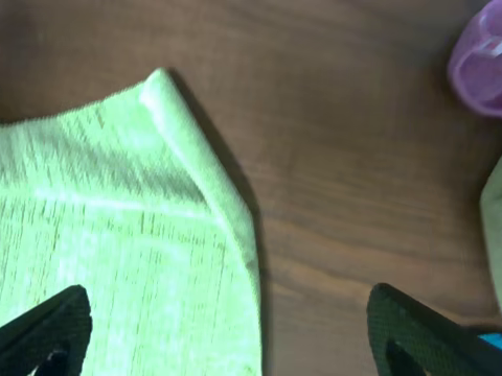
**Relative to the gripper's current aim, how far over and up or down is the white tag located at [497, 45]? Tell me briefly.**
That's 199 mm right and 63 mm up.

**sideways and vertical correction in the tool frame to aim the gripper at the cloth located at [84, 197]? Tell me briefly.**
Move the gripper 104 mm left and 41 mm down.

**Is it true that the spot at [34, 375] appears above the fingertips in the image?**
No.

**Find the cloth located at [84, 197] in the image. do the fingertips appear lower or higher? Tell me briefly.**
In the image, the fingertips appear lower than the cloth located at [84, 197].

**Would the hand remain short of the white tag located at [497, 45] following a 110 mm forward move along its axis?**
yes

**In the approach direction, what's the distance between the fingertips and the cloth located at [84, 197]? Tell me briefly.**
The cloth located at [84, 197]: 152 mm.

